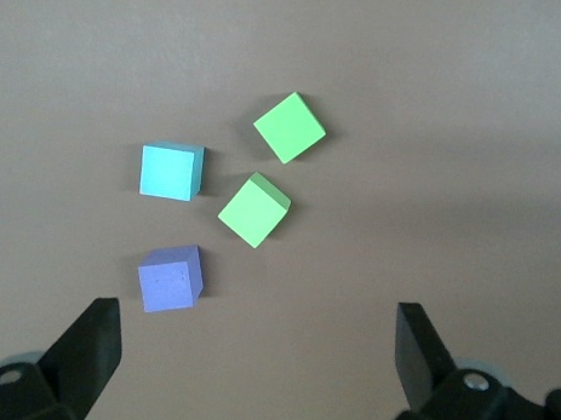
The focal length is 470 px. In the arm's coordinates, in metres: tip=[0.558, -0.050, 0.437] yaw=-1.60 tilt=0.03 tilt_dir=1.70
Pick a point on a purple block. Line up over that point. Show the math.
Purple block: at (167, 278)
Spot straight below the gripper: (292, 165)
Gap right in the image ~ -0.152 m
Gap up in the image ~ -0.131 m
Image right, in the arm's axes = (cos(yaw), sin(yaw)) = (cos(-1.60), sin(-1.60)) = (-0.029, -1.000)
Image up, in the arm's axes = (-sin(yaw), cos(yaw)) = (1.000, -0.029)
Move = gap right * image right + gap up * image up = -0.152 * (-0.029, -1.000) + (-0.131) * (1.000, -0.029) = (-0.127, 0.156) m
Target = tip + move = (0.558, -0.050) + (-0.127, 0.156) = (0.431, 0.106) m
Distance to move = sqrt((-0.127)**2 + 0.156**2) = 0.201 m
Lined up before the move (within 0.02 m)? 0.201 >= 0.02, so no
